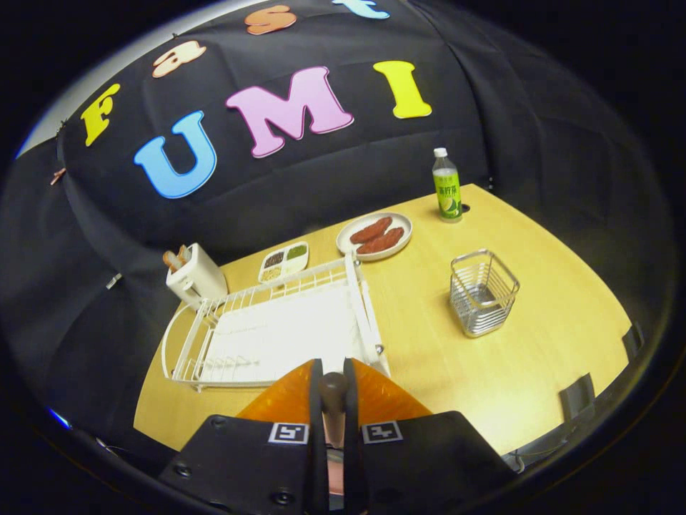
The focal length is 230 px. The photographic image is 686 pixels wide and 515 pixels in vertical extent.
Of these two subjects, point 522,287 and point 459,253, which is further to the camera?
point 459,253

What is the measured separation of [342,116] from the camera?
62.4 cm

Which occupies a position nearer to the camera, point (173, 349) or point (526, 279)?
point (526, 279)

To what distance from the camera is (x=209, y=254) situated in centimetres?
80.2

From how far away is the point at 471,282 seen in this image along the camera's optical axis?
339mm

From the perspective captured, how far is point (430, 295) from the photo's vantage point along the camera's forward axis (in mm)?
386

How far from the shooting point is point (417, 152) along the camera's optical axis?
0.728 meters

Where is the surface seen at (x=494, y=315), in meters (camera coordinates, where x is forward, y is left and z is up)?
(0.265, -0.209, -0.088)

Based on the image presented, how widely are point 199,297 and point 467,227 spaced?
27.81 inches

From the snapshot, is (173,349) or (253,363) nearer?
(253,363)

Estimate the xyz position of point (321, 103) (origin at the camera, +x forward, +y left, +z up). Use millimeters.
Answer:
(586, 61, 563)

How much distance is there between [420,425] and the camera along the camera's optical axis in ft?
0.192

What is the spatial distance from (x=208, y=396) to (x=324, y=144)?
0.835 m

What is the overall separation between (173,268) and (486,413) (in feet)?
2.445

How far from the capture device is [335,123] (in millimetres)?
633

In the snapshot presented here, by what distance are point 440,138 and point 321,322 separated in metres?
0.816

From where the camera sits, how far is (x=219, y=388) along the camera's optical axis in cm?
33.9

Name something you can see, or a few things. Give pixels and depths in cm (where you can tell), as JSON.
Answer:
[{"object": "bottle", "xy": [446, 186], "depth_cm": 48.1}, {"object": "white toaster", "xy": [195, 277], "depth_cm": 50.3}, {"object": "white dish rack", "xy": [272, 332], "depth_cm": 42.6}, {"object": "wire basket", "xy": [483, 292]}, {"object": "spoon", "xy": [333, 390]}, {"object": "small divided dish", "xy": [283, 262], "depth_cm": 63.2}]
